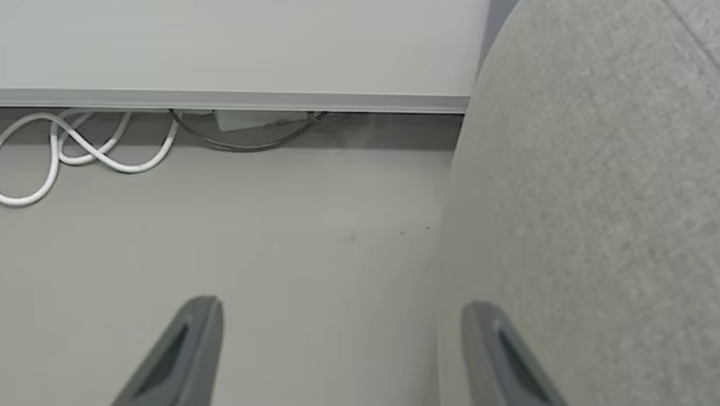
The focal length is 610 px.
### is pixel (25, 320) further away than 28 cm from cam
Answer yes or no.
yes

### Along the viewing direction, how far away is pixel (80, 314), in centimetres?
51.5 cm

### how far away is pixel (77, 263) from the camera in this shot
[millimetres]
561 mm

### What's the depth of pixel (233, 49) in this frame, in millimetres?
617 mm

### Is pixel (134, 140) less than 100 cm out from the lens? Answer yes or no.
yes

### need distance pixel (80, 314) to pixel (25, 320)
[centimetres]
4.6 cm

